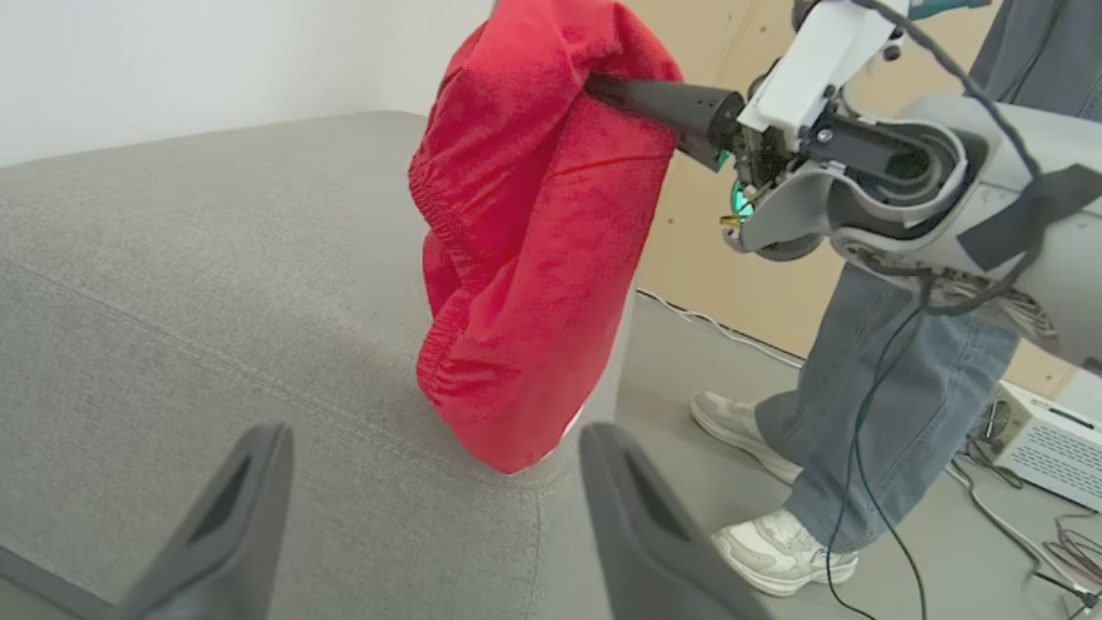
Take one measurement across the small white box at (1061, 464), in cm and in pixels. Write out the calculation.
Real size ≈ 18.4 cm
Endpoints: (1049, 491), (1082, 417)
Apparent size = √((1082 - 1049)² + (491 - 417)²) = 81 px
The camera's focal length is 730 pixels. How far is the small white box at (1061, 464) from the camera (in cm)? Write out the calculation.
Distance = focal length × real size / apparent size = 730 × 18.4 / 81 = 165.8 cm
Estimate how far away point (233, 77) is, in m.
0.88
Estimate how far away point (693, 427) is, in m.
1.35
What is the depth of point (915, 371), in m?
0.89
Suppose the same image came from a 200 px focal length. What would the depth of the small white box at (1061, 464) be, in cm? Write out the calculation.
Distance = focal length × real size / apparent size = 200 × 18.4 / 81 = 45.4 cm
